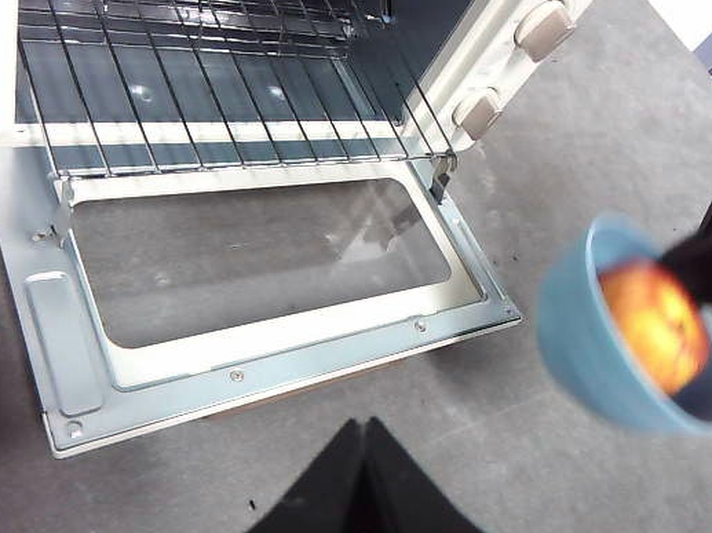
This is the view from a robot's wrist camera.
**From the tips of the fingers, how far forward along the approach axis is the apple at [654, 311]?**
0.204 metres.

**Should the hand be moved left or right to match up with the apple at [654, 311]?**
Right.

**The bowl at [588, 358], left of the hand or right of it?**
Right.

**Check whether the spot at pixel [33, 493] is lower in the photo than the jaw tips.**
Yes.

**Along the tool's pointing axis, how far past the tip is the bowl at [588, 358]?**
0.176 metres.

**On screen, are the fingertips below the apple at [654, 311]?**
Yes.

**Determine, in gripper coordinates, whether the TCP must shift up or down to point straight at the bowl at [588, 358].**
Down.

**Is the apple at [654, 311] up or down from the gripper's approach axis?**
Down.

